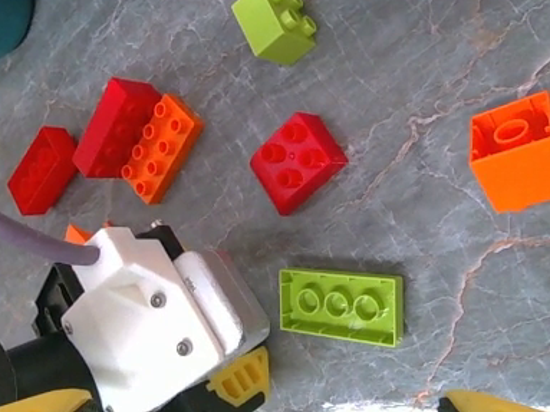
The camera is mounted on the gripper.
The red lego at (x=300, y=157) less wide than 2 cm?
No.
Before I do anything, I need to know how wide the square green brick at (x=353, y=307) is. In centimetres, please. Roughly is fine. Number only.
3
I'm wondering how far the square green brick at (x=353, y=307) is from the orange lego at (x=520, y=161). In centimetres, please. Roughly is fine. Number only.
10
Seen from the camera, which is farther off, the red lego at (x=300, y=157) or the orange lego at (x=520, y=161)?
red lego
